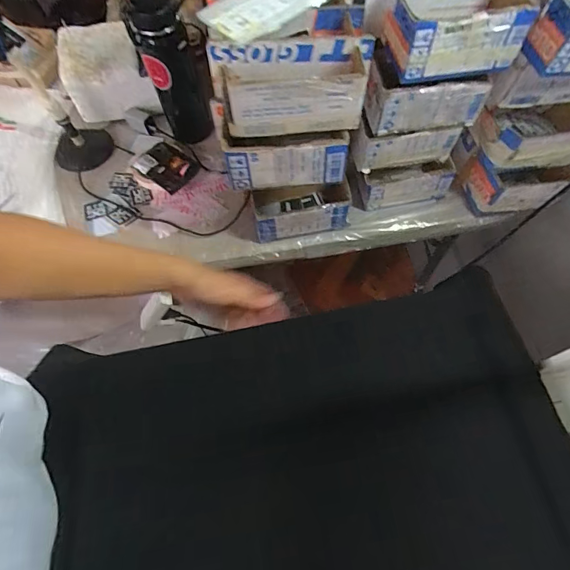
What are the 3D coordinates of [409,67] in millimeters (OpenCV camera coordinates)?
(154, -271, 464)

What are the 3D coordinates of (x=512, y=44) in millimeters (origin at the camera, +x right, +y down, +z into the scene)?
(279, -297, 453)

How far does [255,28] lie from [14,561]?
52.4cm

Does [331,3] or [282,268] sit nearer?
[331,3]

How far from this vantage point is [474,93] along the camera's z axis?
515mm

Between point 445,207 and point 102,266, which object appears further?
point 445,207

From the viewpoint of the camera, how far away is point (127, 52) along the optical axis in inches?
28.18

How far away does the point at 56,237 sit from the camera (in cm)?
41.4

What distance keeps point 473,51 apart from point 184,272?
1.451 feet

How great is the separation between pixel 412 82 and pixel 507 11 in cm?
12.1

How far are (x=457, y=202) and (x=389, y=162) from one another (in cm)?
17.1

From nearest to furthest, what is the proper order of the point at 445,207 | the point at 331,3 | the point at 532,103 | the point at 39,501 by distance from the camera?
the point at 39,501 → the point at 331,3 → the point at 532,103 → the point at 445,207

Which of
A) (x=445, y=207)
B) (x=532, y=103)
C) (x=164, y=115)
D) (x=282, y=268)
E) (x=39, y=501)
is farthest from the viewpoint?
(x=282, y=268)

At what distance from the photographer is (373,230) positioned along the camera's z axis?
692 millimetres

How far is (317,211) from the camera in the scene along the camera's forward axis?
62.2cm

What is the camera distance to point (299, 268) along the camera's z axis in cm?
133.5

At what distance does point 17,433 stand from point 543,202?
77.7 cm

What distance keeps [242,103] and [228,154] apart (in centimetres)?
6.7

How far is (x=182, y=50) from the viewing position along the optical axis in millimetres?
620

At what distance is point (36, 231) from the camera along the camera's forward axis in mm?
404

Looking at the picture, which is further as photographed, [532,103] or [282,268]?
[282,268]

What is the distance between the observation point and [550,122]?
0.659 m

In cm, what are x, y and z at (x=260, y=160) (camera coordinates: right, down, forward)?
(-2.8, -15.5, 47.9)
